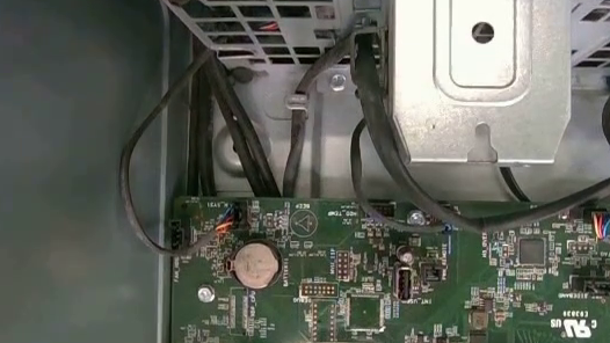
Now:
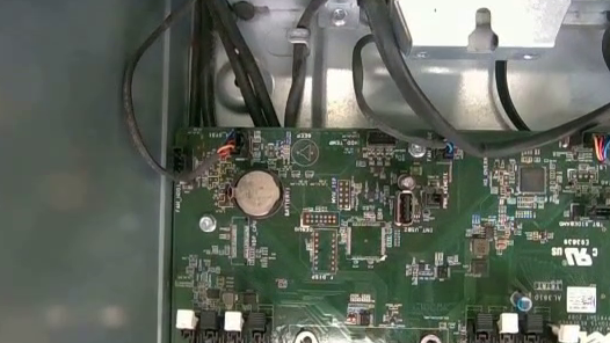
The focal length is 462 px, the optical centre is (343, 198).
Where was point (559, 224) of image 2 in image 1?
[558, 295]
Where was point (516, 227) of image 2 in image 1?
[515, 299]
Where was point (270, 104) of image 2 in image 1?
[269, 170]
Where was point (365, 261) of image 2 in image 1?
[364, 332]
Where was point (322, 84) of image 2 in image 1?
[322, 146]
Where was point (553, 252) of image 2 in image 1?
[552, 323]
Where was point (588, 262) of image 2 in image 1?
[587, 334]
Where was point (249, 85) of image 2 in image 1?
[248, 151]
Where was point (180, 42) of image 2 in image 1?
[178, 109]
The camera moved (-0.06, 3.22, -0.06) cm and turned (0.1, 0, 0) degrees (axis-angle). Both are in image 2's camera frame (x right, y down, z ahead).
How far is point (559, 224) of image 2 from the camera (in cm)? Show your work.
In image 1: (558, 295)
Lens distortion: small
Corrected for the turn = (558, 295) rotated by (-0.1, 0, 0) degrees = (558, 296)
Parallax in y = 296 - 224 = 72 px
Pixels from centre = 296 - 198 = 98 px
Depth = (focal length × move down - pixels from centre × move ahead) / parallax = (462 × 3.22 - 98 × (-0.06)) / 72 = (1487.64 - (-5.88)) / 72 = 1493.52 / 72 = 20.7 cm
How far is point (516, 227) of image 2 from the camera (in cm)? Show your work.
In image 1: (515, 299)
Lens distortion: small
Corrected for the turn = (515, 299) rotated by (-0.1, 0, 0) degrees = (515, 300)
Parallax in y = 300 - 227 = 73 px
Pixels from centre = 300 - 198 = 102 px
Depth = (focal length × move down - pixels from centre × move ahead) / parallax = (462 × 3.22 - 102 × (-0.06)) / 73 = (1487.64 - (-6.12)) / 73 = 1493.76 / 73 = 20.5 cm
